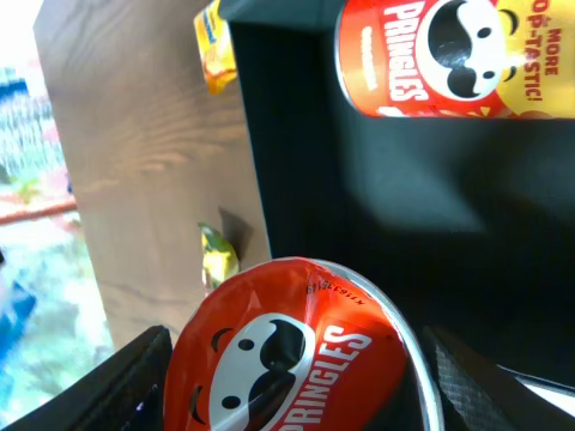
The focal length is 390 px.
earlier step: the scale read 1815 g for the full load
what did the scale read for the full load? the scale read 1815 g.
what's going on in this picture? a gripper is holding a red pringles can by a black box that has another pringles can in it, with small yellow items on the wooden surface beside it.
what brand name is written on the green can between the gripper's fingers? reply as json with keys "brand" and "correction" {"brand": "pringles", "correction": "the can is red, not green"}
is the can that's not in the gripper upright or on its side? on its side
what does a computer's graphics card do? it handles the work of drawing images and video for the screen.
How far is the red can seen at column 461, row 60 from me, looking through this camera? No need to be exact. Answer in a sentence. Seen from the camera, the red can seen at column 461, row 60 lies at a depth of 5 inches.
